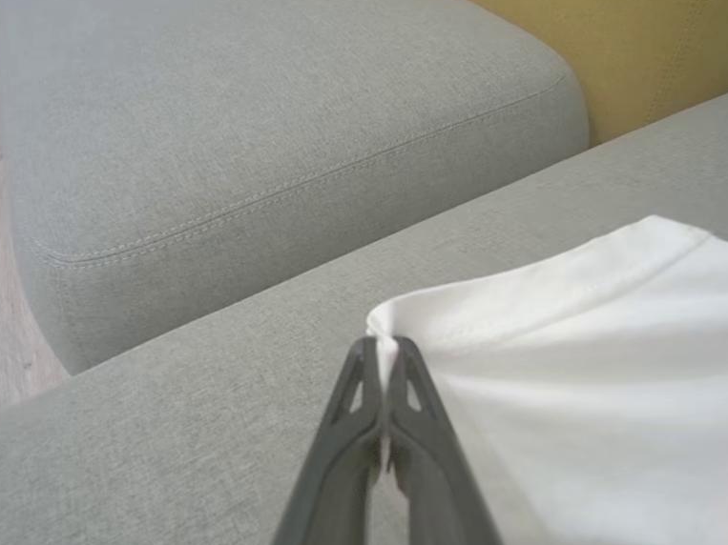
Question: Along the viewing direction, how far away is pixel (62,43)?
Answer: 53.1 cm.

Question: Where along the depth axis is pixel (260,321), counting from the camera?
Answer: 24.5 cm.

Question: ok so pixel (122,5) and pixel (80,282), which one is further away from the camera in this shot
Answer: Pixel (122,5).

